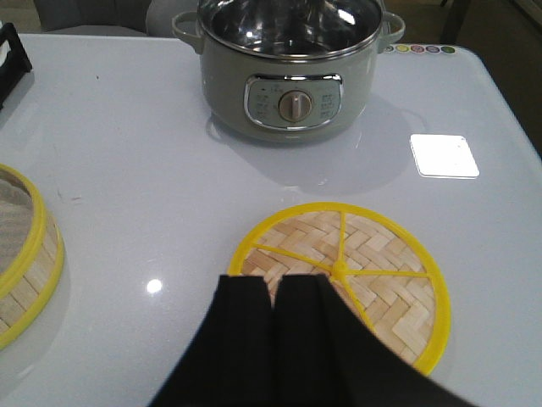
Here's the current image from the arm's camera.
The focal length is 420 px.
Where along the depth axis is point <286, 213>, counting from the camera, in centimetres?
48.0
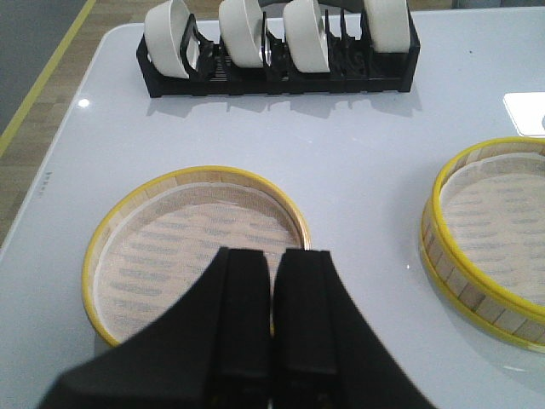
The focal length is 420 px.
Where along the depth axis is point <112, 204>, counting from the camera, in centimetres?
52.7
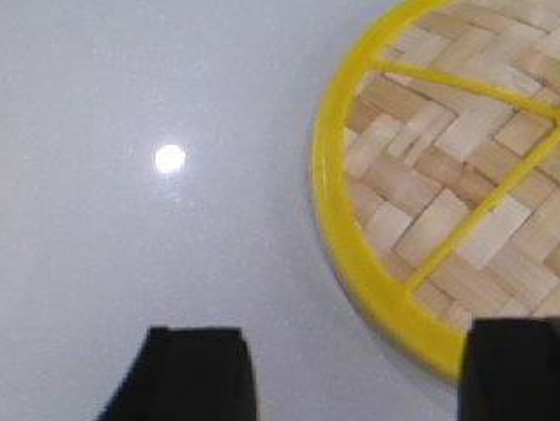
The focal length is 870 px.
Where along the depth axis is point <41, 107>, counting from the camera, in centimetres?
43.1
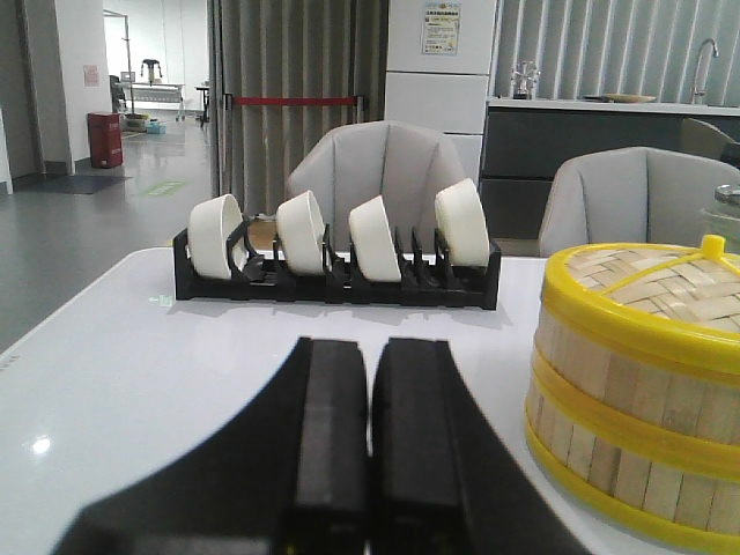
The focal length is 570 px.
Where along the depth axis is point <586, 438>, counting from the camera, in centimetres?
38.1
